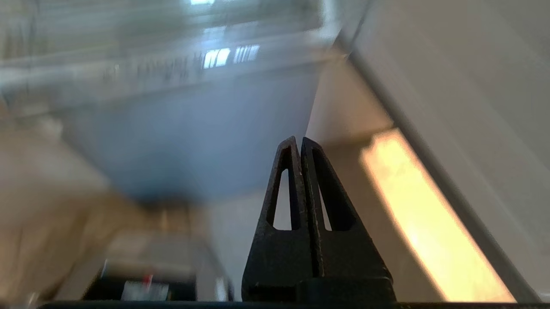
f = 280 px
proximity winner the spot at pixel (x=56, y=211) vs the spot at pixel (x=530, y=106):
spot at pixel (x=530, y=106)
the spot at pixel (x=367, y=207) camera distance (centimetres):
119.5
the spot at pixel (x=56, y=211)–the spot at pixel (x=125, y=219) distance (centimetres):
22.6
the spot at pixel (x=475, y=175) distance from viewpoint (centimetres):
27.3
